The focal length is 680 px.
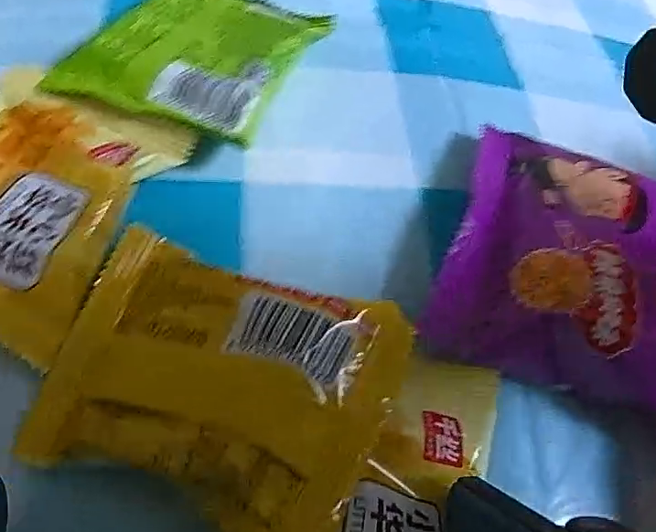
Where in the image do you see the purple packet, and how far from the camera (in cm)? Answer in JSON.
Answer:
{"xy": [623, 289], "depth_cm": 17.4}

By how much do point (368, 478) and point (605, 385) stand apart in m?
0.075

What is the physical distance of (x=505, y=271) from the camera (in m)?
0.182

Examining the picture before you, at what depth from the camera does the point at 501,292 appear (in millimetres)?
178

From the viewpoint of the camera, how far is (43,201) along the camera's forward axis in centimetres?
17.4

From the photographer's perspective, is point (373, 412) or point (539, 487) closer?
point (373, 412)

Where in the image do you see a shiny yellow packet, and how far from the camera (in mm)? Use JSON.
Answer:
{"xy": [220, 389], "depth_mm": 145}

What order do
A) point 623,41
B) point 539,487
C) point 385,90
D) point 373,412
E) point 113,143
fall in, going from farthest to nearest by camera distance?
point 623,41 > point 385,90 > point 113,143 > point 539,487 > point 373,412

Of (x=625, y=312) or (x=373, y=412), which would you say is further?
(x=625, y=312)

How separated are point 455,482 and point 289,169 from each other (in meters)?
0.115

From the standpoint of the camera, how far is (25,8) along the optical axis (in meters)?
0.242

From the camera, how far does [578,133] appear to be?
0.251m

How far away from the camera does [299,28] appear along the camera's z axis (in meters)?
0.231

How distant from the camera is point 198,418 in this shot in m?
0.142

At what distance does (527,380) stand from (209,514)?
0.094m

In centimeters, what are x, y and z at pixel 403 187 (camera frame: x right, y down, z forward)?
(2.4, -2.5, 21.6)

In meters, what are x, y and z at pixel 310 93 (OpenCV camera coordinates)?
(-0.005, -0.060, 0.233)

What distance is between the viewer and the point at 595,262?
0.179m

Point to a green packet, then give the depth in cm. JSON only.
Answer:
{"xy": [184, 60], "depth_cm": 21.2}

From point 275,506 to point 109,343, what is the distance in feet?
0.184
